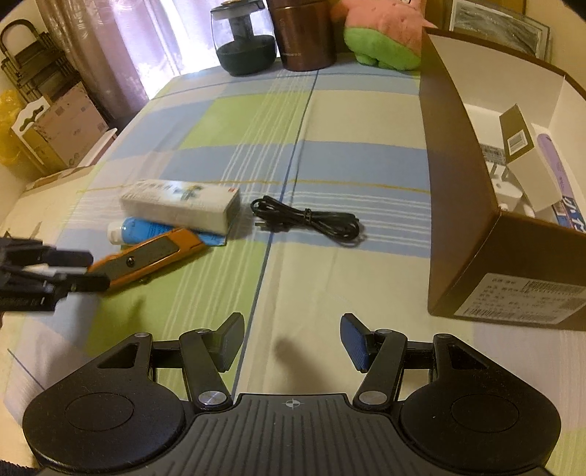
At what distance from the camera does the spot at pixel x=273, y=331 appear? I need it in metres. It's roughly 0.199 metres from the lens.
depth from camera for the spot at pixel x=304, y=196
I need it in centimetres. Roughly 26.5 centimetres.
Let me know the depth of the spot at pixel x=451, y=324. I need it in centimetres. Somewhere near 17.3 centimetres.
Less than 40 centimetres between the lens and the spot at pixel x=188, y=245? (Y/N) Y
